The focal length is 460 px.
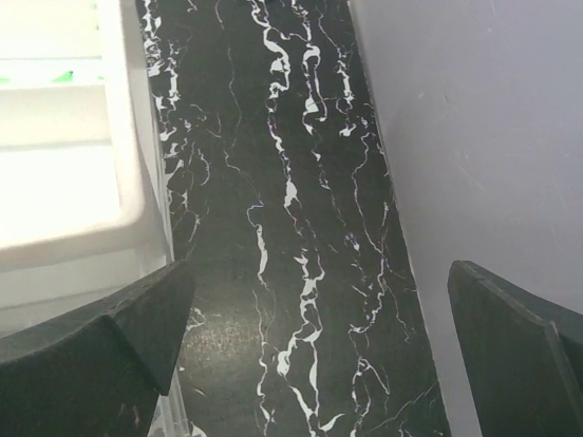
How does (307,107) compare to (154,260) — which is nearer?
(154,260)

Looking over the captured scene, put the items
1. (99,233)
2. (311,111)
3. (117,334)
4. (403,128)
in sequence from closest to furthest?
1. (117,334)
2. (99,233)
3. (403,128)
4. (311,111)

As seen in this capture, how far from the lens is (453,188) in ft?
1.157

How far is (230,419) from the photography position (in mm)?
381

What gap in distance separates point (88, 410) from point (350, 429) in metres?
0.348

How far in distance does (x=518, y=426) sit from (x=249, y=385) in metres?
0.324

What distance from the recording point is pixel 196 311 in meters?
0.407

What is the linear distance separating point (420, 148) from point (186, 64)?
0.267 metres

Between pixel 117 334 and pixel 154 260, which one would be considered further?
pixel 154 260

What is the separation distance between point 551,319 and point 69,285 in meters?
0.241

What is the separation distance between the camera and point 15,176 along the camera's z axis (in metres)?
0.210

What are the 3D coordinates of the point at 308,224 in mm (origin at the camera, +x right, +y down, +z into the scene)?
(18, 6, 454)

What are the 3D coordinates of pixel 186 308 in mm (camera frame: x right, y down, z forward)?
(-33, 28, 148)

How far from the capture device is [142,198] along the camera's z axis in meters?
0.194

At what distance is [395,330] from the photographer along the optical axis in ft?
1.405

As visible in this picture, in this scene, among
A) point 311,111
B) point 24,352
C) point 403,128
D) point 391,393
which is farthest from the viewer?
point 311,111

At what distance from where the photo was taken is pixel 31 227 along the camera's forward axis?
0.195 metres

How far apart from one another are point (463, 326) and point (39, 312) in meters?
0.232

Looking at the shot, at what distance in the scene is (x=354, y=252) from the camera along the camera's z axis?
0.450 metres

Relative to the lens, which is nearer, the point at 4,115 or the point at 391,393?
the point at 4,115

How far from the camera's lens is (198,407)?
1.248 ft

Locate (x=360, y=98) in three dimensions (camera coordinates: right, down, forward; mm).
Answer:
(80, -137, 518)

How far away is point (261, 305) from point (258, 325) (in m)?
0.018
